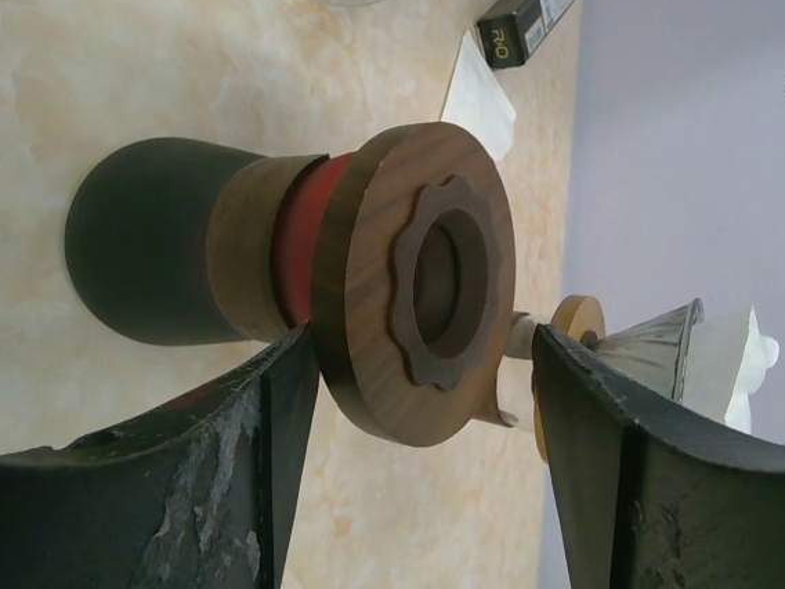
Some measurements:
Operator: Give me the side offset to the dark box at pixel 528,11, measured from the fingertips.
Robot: right 8.2 cm
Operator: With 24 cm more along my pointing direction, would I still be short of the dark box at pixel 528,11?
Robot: yes
